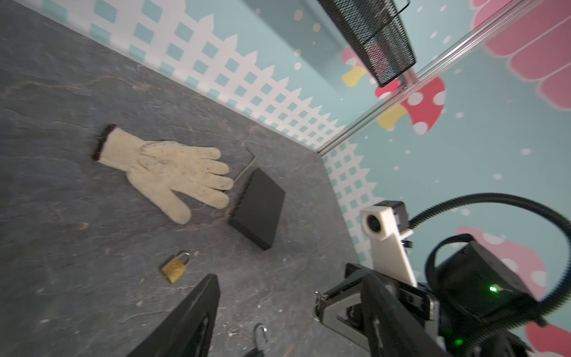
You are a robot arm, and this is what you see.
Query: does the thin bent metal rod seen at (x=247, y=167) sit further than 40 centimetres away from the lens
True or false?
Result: True.
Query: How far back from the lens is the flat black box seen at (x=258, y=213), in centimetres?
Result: The flat black box seen at (x=258, y=213) sits about 42.8 centimetres away.
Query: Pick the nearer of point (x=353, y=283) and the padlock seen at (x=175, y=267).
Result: The nearer one is point (x=353, y=283).
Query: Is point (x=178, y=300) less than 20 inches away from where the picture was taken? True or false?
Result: True.
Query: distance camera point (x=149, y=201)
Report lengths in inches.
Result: Estimated at 12.2 inches.
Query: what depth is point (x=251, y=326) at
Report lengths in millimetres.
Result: It's roughly 331 millimetres from the lens.
